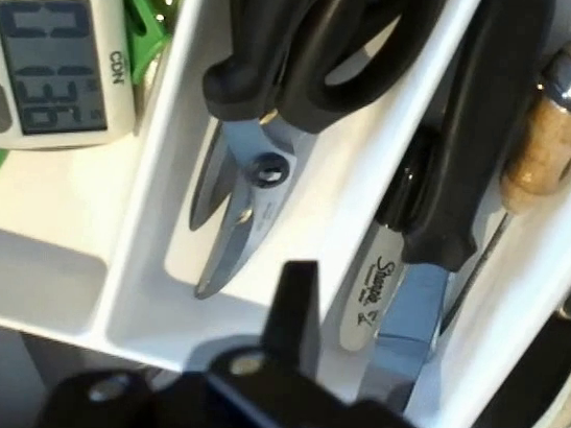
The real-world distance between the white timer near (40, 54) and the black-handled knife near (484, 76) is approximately 17.4 centimetres.
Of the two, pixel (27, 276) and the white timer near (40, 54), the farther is pixel (27, 276).
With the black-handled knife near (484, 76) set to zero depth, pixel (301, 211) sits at 7.9 centimetres.
